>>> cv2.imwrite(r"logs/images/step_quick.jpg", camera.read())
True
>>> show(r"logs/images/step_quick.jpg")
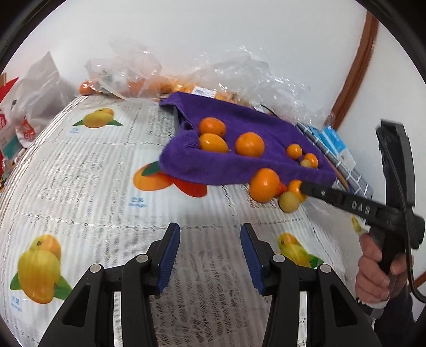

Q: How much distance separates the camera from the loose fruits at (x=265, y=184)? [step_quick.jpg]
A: Approx. 17.4 centimetres.
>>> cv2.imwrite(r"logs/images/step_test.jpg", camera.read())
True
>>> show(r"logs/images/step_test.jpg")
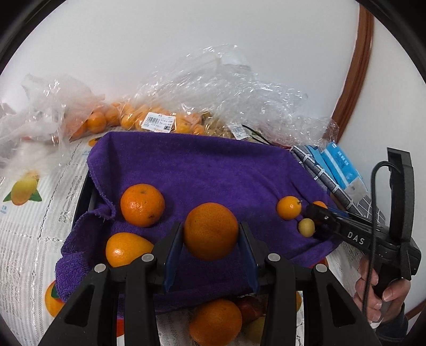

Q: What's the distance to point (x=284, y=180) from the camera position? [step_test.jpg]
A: Approx. 25.5 centimetres.
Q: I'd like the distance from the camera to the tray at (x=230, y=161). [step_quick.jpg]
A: Approx. 17.4 centimetres.
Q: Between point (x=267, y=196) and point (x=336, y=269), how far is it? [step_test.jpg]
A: Approx. 15.9 centimetres.
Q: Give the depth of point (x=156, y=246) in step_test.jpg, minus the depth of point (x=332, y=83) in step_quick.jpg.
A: -38.2 centimetres.
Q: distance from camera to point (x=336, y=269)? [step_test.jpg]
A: Approx. 15.9 centimetres.
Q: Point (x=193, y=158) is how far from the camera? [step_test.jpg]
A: Approx. 24.4 centimetres.
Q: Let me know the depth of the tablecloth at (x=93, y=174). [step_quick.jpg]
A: Approx. 14.6 centimetres.
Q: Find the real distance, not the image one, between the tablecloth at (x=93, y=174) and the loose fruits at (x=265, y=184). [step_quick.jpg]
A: Approx. 19.1 centimetres.
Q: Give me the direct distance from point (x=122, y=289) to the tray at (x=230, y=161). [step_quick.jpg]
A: Approx. 15.3 centimetres.
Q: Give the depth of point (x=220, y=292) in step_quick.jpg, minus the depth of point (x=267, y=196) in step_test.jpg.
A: -11.7 centimetres.
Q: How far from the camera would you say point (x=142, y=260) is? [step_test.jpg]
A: Approx. 7.4 centimetres.
